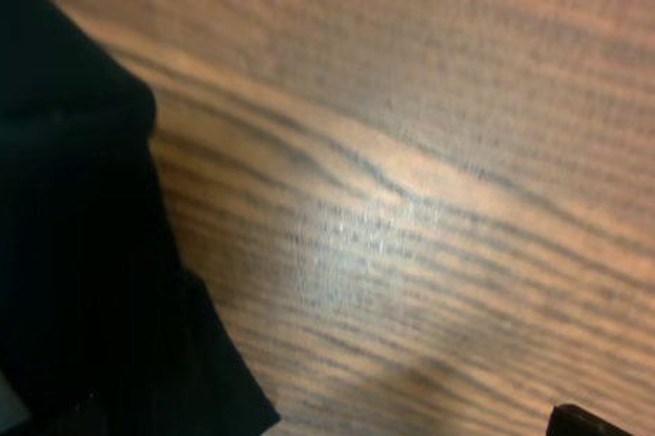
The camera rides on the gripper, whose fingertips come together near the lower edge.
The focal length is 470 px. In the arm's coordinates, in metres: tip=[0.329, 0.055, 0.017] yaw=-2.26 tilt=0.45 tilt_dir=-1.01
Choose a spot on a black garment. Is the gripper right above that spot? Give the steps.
Black garment: pixel (12, 114)
Going straight down, the gripper lands at: (310, 382)
Gap right in the image: about -0.072 m
Gap up in the image: about 0.067 m
Image right, in the arm's axes = (cos(yaw), sin(yaw)) = (cos(-2.26), sin(-2.26)) = (-0.636, -0.772)
Image up, in the arm's axes = (-sin(yaw), cos(yaw)) = (0.772, -0.636)
Move = gap right * image right + gap up * image up = -0.072 * (-0.636, -0.772) + 0.067 * (0.772, -0.636) = (0.098, 0.013) m
Target = tip + move = (0.329, 0.055) + (0.098, 0.013) = (0.427, 0.068) m
Length of the move = sqrt(0.098^2 + 0.013^2) = 0.099 m
Lined up (within 0.02 m)? 0.099 >= 0.02, so no
